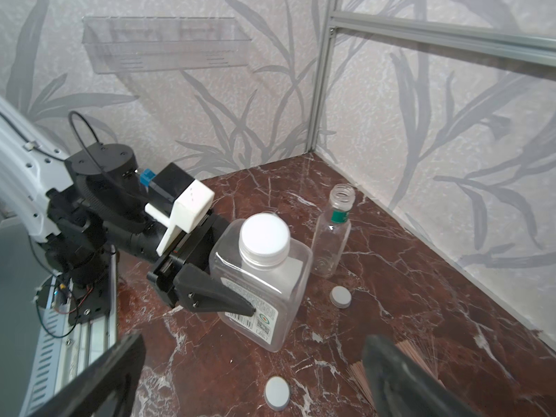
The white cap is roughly 4 cm across.
